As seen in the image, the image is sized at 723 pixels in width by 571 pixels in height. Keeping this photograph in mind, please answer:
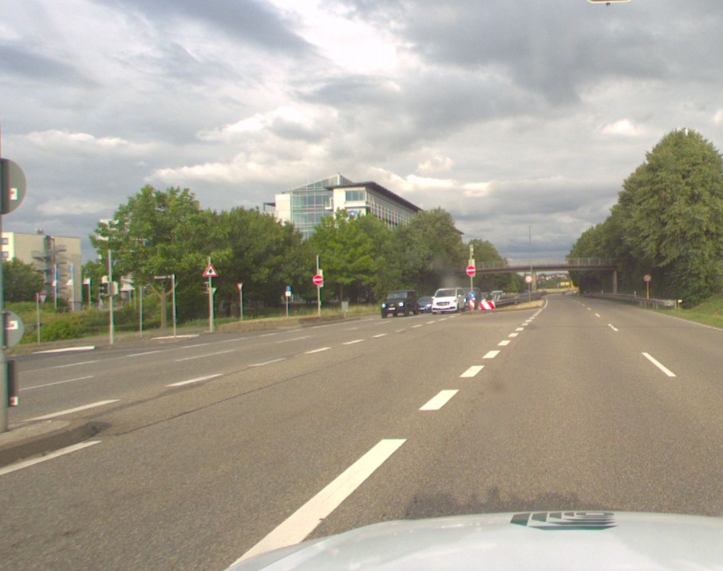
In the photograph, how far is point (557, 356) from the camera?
1357 centimetres

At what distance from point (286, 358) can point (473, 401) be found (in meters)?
8.86

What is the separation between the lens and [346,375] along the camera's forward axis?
12525mm

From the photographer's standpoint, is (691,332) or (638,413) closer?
(638,413)

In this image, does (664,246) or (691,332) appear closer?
(691,332)

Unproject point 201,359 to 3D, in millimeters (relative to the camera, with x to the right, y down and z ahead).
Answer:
(-4024, 1989, 19388)

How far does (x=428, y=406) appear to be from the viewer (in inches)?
333

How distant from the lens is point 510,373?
1114 cm

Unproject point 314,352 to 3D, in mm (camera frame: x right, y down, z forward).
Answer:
(-1069, 1801, 18405)

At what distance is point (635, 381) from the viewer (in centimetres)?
942

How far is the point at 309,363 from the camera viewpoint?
49.4 ft

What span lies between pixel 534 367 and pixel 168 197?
48959 millimetres

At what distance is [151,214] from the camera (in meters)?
53.3

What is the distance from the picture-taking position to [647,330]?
2032cm

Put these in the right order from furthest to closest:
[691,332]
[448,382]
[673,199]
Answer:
[673,199] → [691,332] → [448,382]

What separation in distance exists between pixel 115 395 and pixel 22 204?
480 cm

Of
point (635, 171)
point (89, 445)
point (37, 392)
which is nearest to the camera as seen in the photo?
point (89, 445)

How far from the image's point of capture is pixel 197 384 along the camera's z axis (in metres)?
12.8

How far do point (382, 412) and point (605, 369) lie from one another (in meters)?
4.97

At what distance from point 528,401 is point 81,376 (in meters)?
12.0

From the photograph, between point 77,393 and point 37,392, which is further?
point 37,392

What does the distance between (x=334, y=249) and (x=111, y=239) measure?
33.6 meters

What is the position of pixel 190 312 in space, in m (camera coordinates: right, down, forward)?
(-14.71, 2.45, 66.62)
